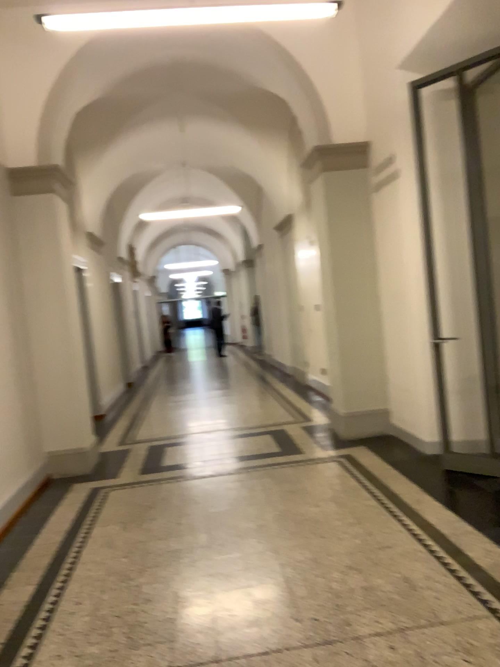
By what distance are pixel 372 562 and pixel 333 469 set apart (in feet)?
5.94

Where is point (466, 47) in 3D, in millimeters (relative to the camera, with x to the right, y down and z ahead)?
(1544, -2042, 4031)

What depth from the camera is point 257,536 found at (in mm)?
3588

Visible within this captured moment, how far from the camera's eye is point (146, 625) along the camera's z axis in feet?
8.77

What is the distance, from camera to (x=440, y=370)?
15.2 feet

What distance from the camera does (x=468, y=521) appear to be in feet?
11.5

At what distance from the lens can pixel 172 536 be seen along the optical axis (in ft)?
12.2

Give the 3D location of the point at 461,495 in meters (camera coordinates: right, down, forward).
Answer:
(1.47, 1.15, 3.94)

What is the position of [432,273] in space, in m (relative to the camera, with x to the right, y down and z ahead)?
(1.46, -0.47, 4.53)

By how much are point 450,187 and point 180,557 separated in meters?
3.56

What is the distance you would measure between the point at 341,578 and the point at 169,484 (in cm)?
229

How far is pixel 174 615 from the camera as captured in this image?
2.74 metres

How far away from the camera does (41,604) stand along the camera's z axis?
298cm

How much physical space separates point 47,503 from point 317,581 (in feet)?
8.71

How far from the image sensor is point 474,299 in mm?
4645

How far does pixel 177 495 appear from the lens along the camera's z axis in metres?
4.60
